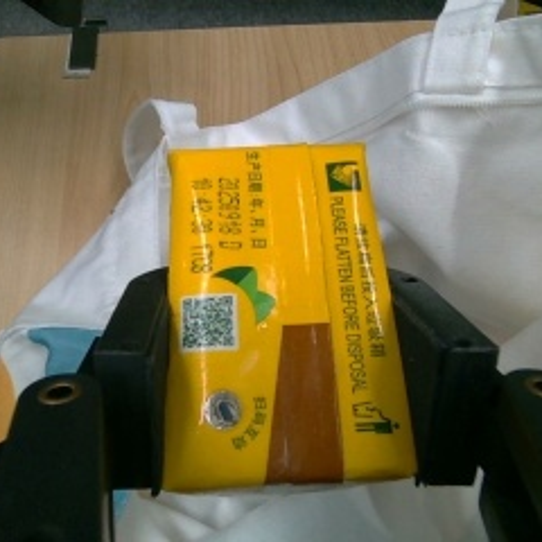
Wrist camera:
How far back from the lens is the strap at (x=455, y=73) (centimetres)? 20.3 centimetres
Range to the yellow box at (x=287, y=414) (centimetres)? 7.5 centimetres
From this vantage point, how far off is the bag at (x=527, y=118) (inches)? 7.9 inches
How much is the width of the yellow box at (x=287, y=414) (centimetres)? 3.6 centimetres
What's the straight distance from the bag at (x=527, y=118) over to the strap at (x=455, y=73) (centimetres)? 3.5 centimetres
